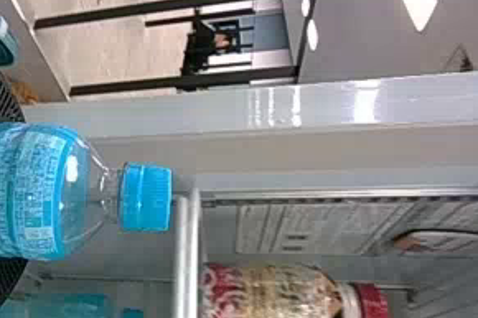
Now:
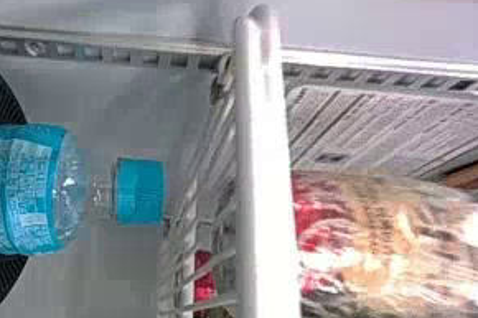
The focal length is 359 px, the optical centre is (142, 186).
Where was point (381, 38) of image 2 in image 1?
[271, 185]
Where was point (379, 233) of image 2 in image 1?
[258, 297]
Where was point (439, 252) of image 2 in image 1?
[289, 306]
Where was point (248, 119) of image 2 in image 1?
[178, 249]
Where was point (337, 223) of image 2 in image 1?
[236, 293]
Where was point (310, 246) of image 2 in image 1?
[222, 305]
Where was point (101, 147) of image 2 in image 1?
[142, 239]
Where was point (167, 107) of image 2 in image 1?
[173, 219]
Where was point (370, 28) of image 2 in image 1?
[261, 183]
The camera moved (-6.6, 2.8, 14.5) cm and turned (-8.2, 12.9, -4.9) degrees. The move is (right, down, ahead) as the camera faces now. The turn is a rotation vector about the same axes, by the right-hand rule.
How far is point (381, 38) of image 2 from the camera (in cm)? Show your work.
Same point in image 1: (271, 185)
Lens distortion: small
Corrected for the turn = (271, 185) rotated by (8.2, -12.9, 4.9) degrees = (188, 142)
Parallax in x = 188 - 381 = -193 px
Pixels from centre = 188 - 142 = 46 px
Depth = (focal length * move right - pixels from centre * move ahead) / parallax = (359 * (-6.6) - 46 * 14.5) / (-193) = (-2369.4 - 667) / (-193) = -3036.4 / (-193) = 15.7 cm
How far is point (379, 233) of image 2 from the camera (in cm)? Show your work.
Same point in image 1: (258, 297)
Lens distortion: small
Corrected for the turn = (258, 297) rotated by (8.2, -12.9, 4.9) degrees = (164, 245)
Parallax in x = 164 - 379 = -215 px
Pixels from centre = 164 - 142 = 22 px
Depth = (focal length * move right - pixels from centre * move ahead) / parallax = (359 * (-6.6) - 22 * 14.5) / (-215) = (-2369.4 - 319) / (-215) = -2688.4 / (-215) = 12.5 cm
